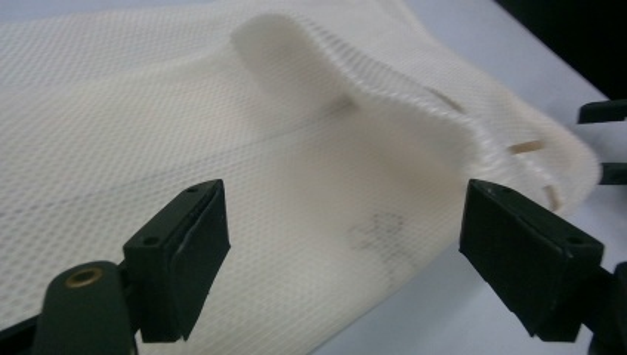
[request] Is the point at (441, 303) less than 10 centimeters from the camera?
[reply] nope
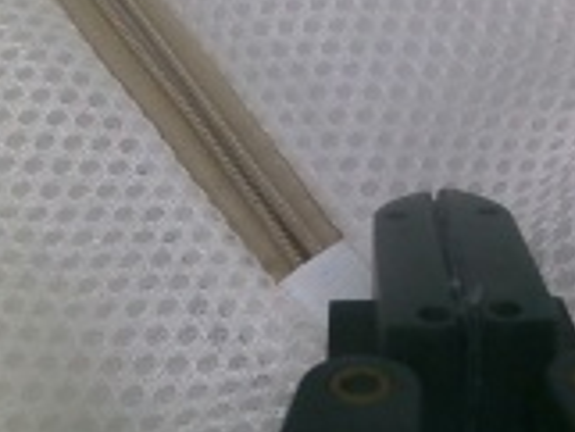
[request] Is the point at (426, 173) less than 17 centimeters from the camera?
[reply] yep
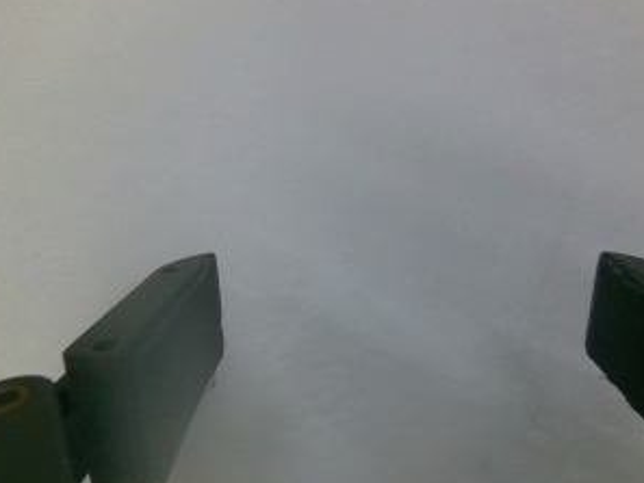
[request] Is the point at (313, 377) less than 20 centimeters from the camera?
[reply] yep
